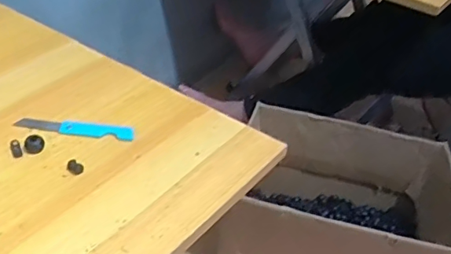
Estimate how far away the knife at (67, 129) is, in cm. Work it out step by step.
Opposite edges: (15, 123), (134, 134)
Actual size parallel to the image plane ~ 11.9 cm
Size in pixels = sqrt((134 - 15)**2 + (134 - 123)**2) = 120 px
Focal length ~ 530 px
Distance from the camera = focal length * actual size / size in pixels = 530 * 11.9 / 120 = 52.6 cm
